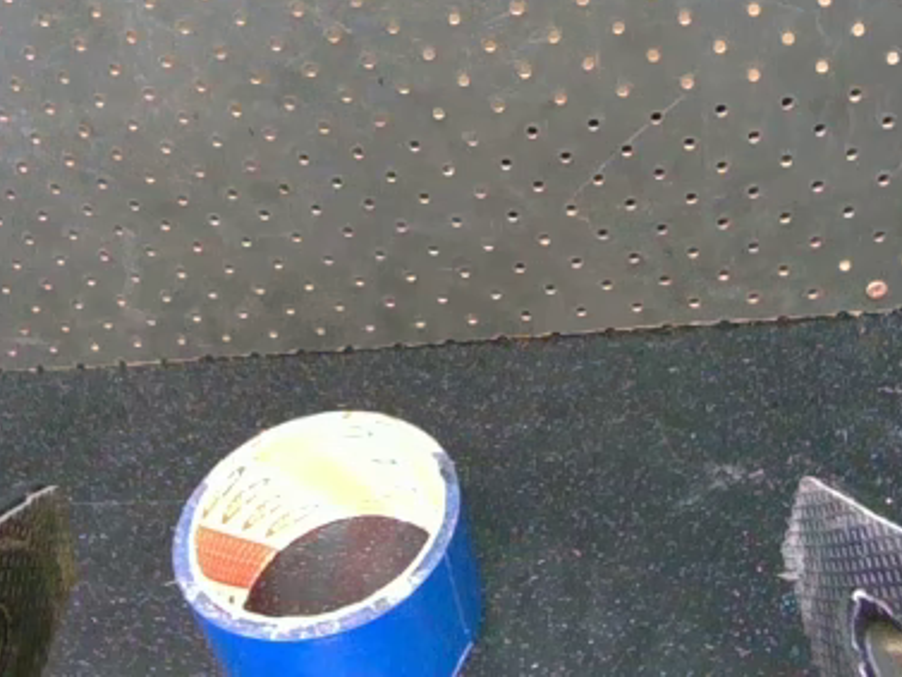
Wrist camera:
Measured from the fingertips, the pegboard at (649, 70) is 0.253 m away.
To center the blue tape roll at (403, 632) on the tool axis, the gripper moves 0.008 m to the left and 0.119 m down.
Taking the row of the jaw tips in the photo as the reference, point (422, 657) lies below it.
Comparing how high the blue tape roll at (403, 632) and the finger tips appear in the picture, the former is lower.
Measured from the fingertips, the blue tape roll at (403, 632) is 0.136 m away.
